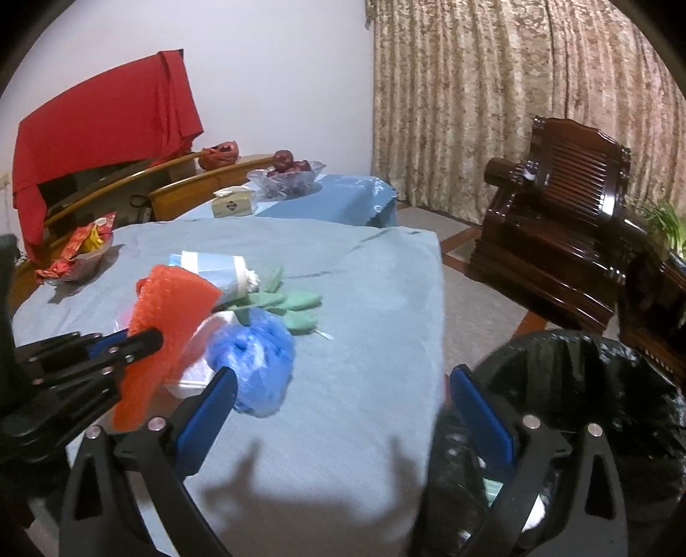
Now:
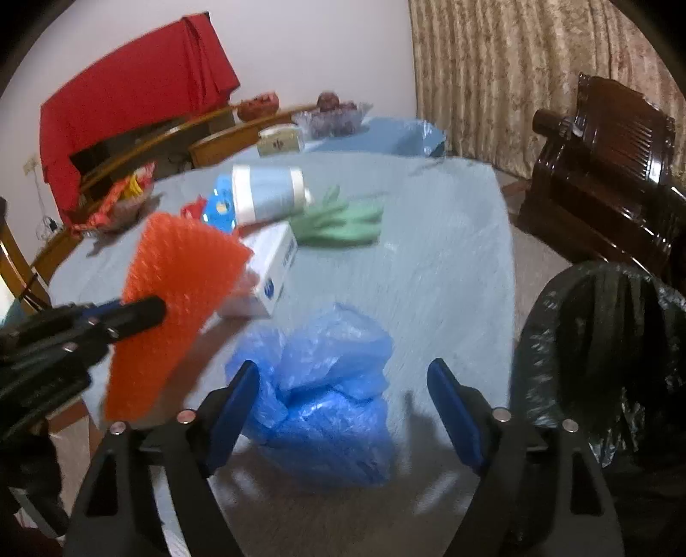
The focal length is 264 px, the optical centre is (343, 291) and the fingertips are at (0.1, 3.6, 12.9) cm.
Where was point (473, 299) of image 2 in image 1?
[398, 390]
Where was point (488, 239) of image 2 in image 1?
[419, 324]
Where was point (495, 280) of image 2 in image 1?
[420, 370]
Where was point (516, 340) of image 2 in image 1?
[436, 428]
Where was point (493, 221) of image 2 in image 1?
[427, 303]
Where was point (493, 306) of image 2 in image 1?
[415, 398]
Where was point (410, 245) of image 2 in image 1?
[345, 332]
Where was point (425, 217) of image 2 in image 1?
[363, 300]
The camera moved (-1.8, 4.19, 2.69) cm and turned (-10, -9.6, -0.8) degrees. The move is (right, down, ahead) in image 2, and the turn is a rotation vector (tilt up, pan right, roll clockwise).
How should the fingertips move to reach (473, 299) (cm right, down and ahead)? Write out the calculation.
In image 1: (398, 390)
Lens distortion: too large to triangulate
Estimated depth ≈ 18.3 cm
Right of the camera ≈ 9.9 cm
Down from the camera ≈ 0.6 cm
Offset = (right, down, depth) − fingertips = (9.9, 0.6, 18.3) − (0.1, 3.6, 12.9) = (9.8, -3.0, 5.4) cm
Would the fingertips close on that exact spot? no
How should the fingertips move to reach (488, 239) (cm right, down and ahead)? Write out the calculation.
In image 1: (419, 324)
Lens distortion: too large to triangulate
Estimated depth ≈ 22.8 cm
Right of the camera ≈ 14.3 cm
Down from the camera ≈ -5.2 cm
Offset = (right, down, depth) − fingertips = (14.3, -5.2, 22.8) − (0.1, 3.6, 12.9) = (14.2, -8.8, 9.9) cm
Would the fingertips close on that exact spot? no
